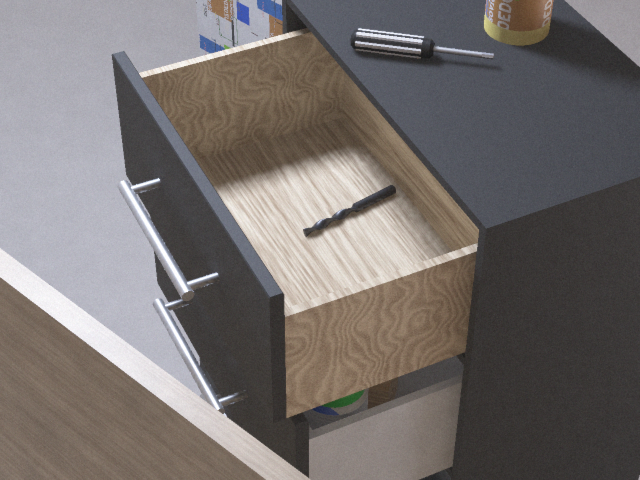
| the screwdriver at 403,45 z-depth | 1.18 m |
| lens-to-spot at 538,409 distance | 1.22 m |
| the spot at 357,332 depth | 1.06 m |
